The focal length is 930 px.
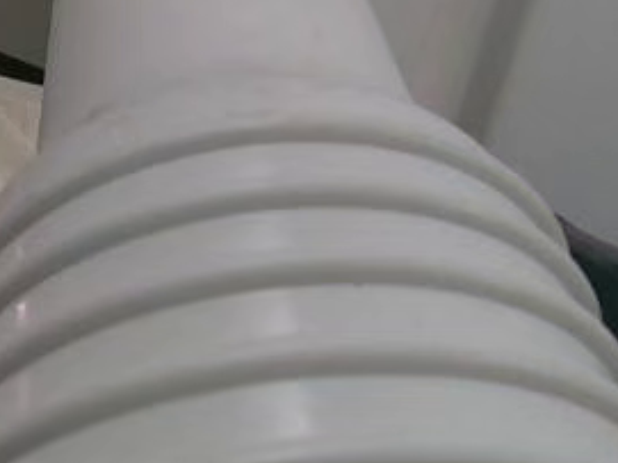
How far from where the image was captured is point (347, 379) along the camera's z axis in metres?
0.060

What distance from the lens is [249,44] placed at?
0.068m

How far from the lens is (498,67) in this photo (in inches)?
26.04

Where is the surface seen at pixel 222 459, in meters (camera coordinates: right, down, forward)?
(-0.005, 0.013, 0.055)

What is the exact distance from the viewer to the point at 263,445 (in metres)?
0.056

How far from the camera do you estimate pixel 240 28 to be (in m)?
0.068

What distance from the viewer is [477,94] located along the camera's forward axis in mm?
664

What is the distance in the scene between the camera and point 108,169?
2.32 inches

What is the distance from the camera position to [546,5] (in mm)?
648

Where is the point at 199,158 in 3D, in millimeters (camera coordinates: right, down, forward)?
(-7, -5, 59)

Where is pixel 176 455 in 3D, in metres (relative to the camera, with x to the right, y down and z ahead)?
(-0.008, 0.013, 0.056)

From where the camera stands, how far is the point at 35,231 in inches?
2.36
